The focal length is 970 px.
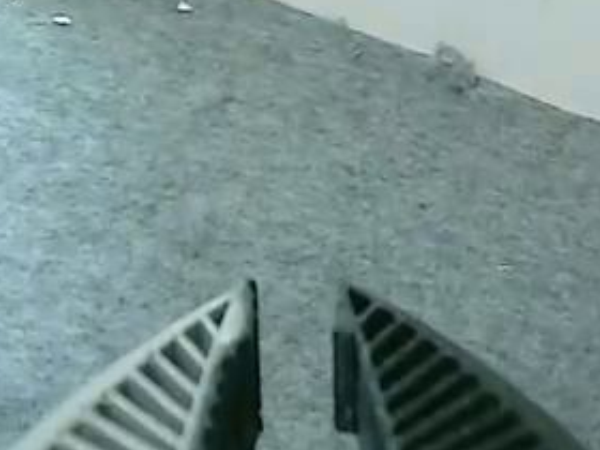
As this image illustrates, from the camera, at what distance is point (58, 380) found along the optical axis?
12.67 inches

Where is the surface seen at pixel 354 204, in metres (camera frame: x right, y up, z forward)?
(0.024, 0.009, 0.416)

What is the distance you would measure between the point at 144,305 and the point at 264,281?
0.150ft

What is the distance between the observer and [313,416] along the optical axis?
1.054ft

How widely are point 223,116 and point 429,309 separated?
5.93 inches

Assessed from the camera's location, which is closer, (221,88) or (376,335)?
(376,335)

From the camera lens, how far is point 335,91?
492mm

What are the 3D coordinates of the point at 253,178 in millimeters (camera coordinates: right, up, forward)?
(-20, 20, 422)

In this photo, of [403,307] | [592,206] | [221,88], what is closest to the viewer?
[403,307]

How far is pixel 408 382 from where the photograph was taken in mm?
113

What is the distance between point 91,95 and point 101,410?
0.37 metres

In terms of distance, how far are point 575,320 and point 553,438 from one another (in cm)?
28.5

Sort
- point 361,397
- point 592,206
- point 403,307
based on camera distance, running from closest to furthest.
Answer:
point 361,397
point 403,307
point 592,206

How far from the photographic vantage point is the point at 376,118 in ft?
1.56

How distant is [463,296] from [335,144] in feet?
0.37

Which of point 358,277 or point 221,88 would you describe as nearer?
point 358,277

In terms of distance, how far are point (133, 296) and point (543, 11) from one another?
26.3cm

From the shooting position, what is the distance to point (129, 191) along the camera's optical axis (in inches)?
15.97

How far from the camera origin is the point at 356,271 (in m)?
0.38

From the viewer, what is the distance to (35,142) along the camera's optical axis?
0.42 m

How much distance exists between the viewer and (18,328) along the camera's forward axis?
338 mm

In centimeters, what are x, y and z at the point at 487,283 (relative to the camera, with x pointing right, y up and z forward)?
(7.5, -2.3, 38.3)
